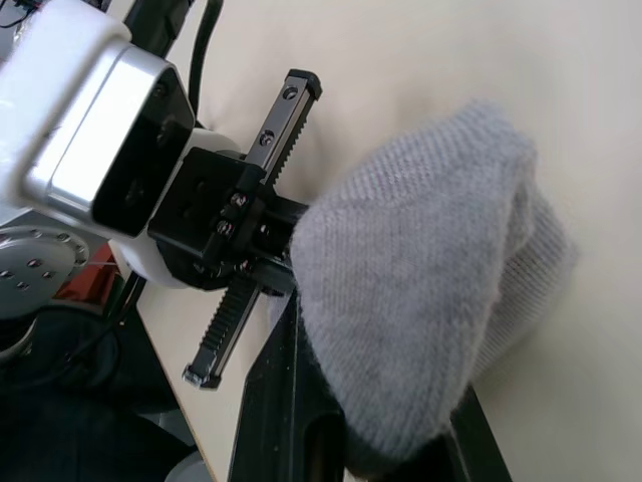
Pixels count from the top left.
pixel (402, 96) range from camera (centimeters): 19
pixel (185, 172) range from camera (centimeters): 13
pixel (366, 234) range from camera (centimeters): 6
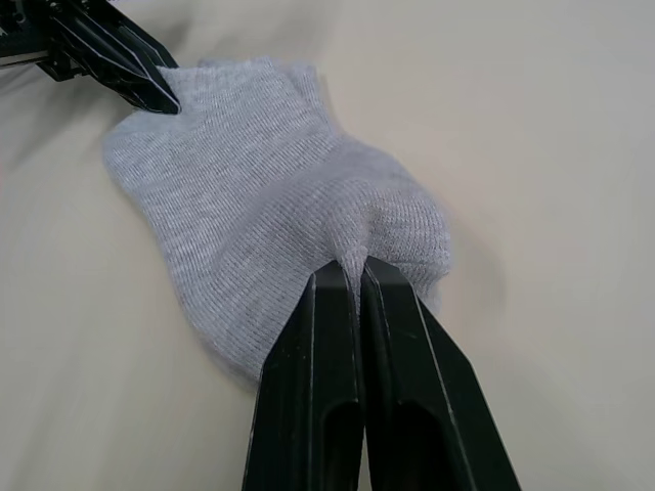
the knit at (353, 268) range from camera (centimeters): 9
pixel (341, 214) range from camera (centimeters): 10
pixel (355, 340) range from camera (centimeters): 7
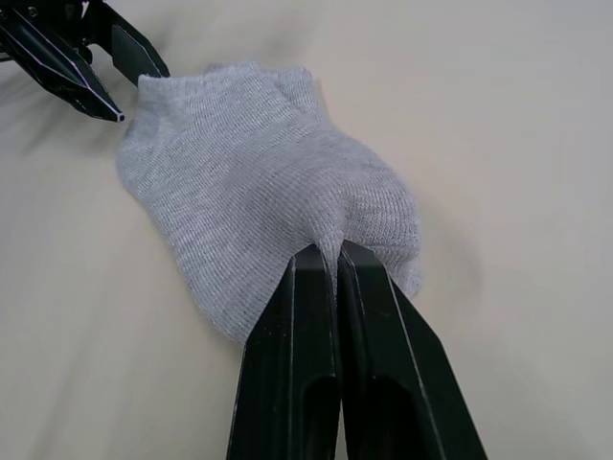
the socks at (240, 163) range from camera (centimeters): 15
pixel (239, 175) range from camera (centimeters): 14
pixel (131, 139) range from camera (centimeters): 20
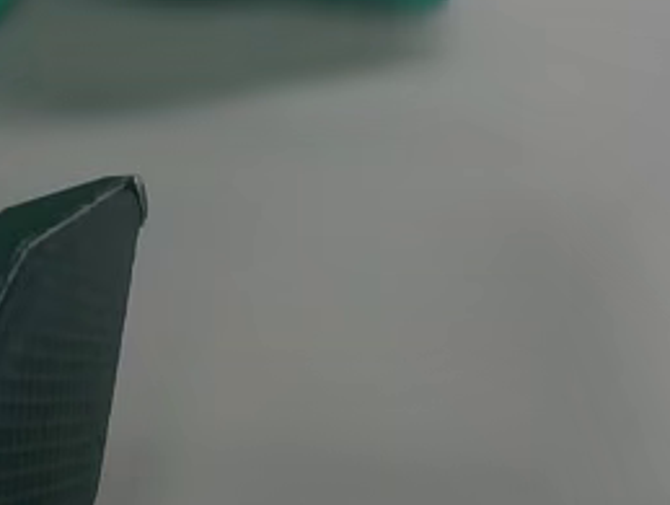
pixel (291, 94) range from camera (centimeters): 16
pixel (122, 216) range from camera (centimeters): 10
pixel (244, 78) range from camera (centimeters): 16
